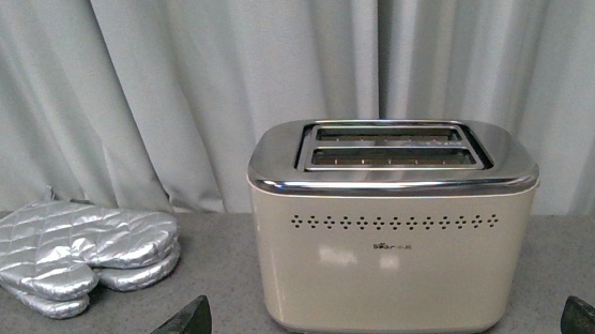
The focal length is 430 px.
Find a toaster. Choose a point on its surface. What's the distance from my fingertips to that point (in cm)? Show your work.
Where the fingertips would meet: at (376, 307), depth ≈ 10.0 cm
Toaster: at (391, 223), depth ≈ 35.2 cm
Forward = object depth - fingertip depth = 35.2 - 10.0 = 25.2 cm
Right of the fingertips ≈ 3.2 cm
Down from the fingertips ≈ -1.3 cm
Total distance = sqrt(forward^2 + right^2 + down^2) = sqrt(25.2^2 + 3.2^2 + (-1.3)^2) = 25.4 cm
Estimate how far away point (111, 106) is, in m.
0.557
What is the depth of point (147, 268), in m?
0.503
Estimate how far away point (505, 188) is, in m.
0.337
